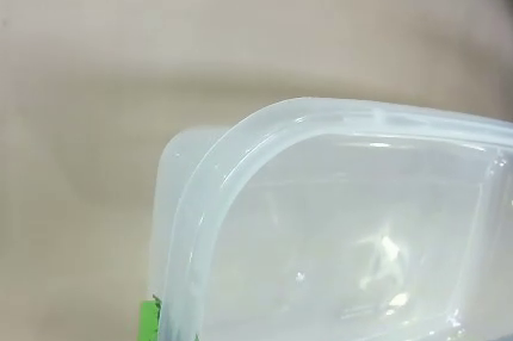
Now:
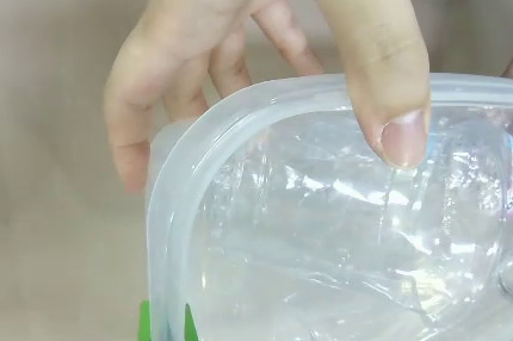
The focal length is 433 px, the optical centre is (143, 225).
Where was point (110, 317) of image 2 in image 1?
[97, 147]
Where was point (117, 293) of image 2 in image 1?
[108, 118]
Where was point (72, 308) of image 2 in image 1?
[57, 129]
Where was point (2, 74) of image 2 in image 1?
out of view
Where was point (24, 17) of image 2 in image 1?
out of view
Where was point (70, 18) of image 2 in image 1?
out of view
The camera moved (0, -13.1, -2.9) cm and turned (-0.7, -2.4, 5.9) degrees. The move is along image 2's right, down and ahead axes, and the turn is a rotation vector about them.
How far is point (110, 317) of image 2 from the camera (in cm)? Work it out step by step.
Same point in image 1: (97, 147)
Lens distortion: small
Corrected for the turn = (97, 147) rotated by (0.7, 2.4, -5.9) degrees = (107, 146)
Disparity in y = 146 − 317 = -171 px
Pixels from centre = 146 − 225 = -79 px
Depth = (focal length × move down − pixels from centre × move ahead) ÷ disparity = (433 × (-13.1) − (-79) × (-2.9)) ÷ (-171) = (-5672.3 − 229.1) ÷ (-171) = -5901.4 ÷ (-171) = 34.5 cm
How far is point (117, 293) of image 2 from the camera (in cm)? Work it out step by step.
Same point in image 1: (108, 118)
Lens distortion: small
Corrected for the turn = (108, 118) rotated by (0.7, 2.4, -5.9) degrees = (115, 116)
Disparity in y = 116 − 293 = -177 px
Pixels from centre = 116 − 225 = -109 px
Depth = (focal length × move down − pixels from centre × move ahead) ÷ disparity = (433 × (-13.1) − (-109) × (-2.9)) ÷ (-177) = (-5672.3 − 316.1) ÷ (-177) = -5988.4 ÷ (-177) = 33.8 cm
